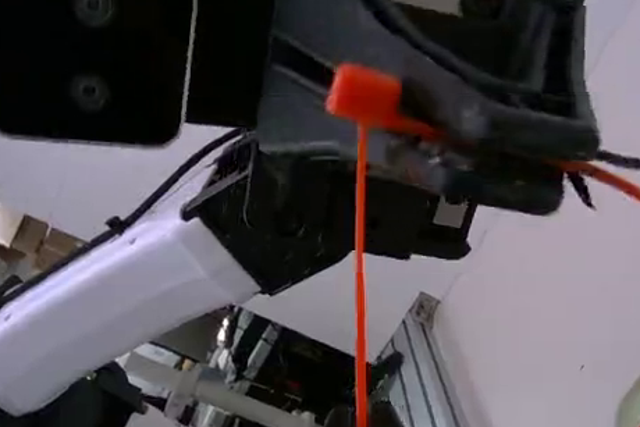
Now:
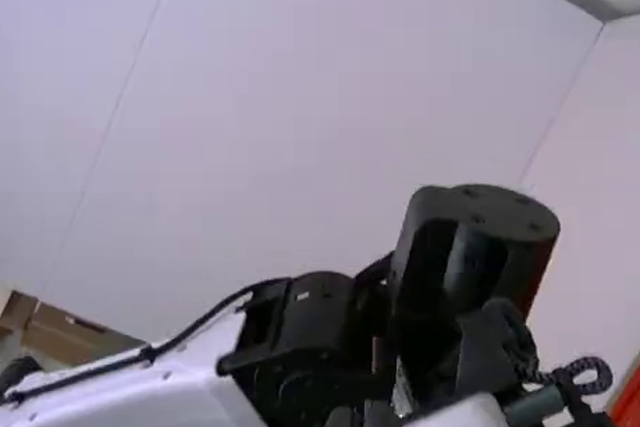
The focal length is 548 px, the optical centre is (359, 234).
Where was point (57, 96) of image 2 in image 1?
hidden
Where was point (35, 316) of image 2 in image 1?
[47, 240]
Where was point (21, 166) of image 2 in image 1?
hidden
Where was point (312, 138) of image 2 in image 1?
hidden
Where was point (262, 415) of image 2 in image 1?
moved
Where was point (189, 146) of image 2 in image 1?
hidden
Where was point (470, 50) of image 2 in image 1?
out of view
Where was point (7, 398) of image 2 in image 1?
moved
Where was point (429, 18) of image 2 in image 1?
out of view
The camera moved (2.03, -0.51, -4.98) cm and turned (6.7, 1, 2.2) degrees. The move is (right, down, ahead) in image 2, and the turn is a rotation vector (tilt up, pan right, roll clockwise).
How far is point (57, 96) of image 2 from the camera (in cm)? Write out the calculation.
Same point in image 1: hidden, so can't triangulate
Depth by eye ≈ 77.1 cm
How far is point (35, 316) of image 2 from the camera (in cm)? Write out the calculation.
Same point in image 1: (47, 240)
Lens distortion: small
Without the rotation = (47, 240) rotated by (-6.7, -1, -2.2) degrees = (33, 317)
Parallax in x = 33 − 35 = -2 px, too small to triangulate
Depth by eye ≈ 261.5 cm
